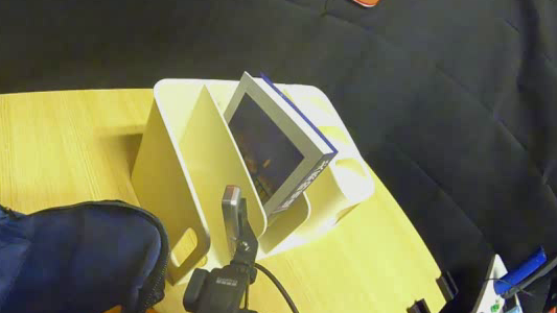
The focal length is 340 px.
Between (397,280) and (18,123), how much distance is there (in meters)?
0.825

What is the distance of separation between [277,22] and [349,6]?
0.705 ft

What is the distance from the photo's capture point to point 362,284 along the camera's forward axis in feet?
1.921

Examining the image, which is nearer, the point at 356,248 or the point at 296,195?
the point at 296,195

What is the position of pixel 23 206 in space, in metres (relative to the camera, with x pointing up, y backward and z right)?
(-0.077, -0.352, -0.341)

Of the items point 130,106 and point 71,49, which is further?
point 130,106

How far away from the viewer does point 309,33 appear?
0.765 m

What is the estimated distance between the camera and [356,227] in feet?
2.241

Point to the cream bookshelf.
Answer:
(200, 178)

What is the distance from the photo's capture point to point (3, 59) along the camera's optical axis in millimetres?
395

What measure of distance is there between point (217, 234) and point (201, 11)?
0.436m

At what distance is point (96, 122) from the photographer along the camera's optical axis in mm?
539

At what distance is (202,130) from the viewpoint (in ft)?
1.597

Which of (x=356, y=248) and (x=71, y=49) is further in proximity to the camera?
(x=356, y=248)

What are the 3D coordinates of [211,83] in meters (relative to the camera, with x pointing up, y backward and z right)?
(0.121, -0.476, -0.092)

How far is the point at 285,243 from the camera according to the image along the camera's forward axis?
52.9 cm

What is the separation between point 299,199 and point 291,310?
0.197 m

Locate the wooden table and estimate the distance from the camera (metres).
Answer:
(43, 137), 0.454 metres

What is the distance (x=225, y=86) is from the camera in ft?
1.627
